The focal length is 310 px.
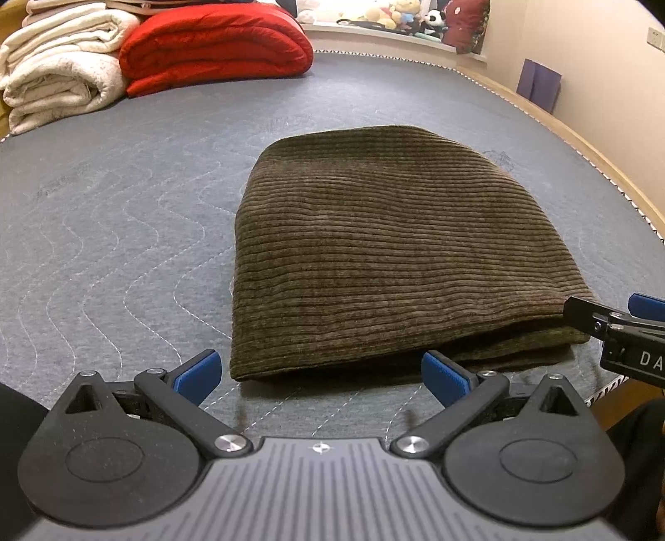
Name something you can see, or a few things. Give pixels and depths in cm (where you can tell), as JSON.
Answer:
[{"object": "grey quilted mattress", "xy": [125, 233], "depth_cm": 34.0}, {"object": "red quilt", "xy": [216, 50], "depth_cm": 71.4}, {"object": "brown corduroy pants", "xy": [374, 250]}, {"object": "cream blankets", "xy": [62, 71]}]

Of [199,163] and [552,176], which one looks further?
[552,176]

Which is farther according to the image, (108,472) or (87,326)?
(87,326)

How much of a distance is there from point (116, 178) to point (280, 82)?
59.7 cm

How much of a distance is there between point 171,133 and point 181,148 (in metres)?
0.113

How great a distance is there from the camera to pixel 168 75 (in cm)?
73.4

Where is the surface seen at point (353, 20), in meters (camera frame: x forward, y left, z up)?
(1.254, -0.175, 1.412)

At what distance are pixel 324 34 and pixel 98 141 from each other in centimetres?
115.7

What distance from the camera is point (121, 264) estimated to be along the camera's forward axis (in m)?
0.307

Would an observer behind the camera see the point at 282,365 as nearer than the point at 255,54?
Yes

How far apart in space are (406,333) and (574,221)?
0.481 m

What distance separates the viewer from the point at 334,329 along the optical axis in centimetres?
21.6

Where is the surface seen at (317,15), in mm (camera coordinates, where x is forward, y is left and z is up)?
(1232, 20, 1421)

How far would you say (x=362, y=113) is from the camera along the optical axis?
65.9cm

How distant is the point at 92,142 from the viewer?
54.5 centimetres

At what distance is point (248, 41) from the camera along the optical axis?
710 mm

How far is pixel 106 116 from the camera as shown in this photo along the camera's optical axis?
647 millimetres

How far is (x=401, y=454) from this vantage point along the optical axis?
6.0 cm
